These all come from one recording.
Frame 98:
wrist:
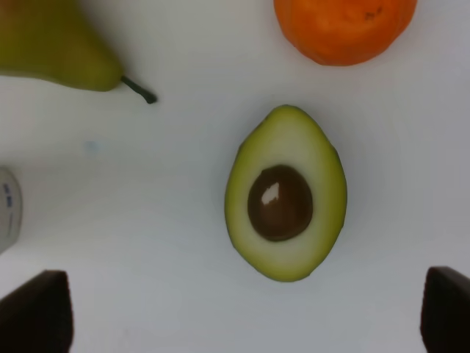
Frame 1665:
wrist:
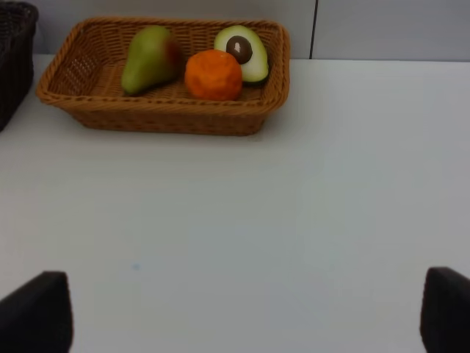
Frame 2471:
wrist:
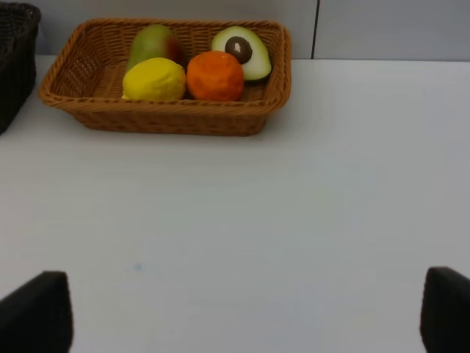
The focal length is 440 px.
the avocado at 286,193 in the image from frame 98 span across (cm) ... 7.7
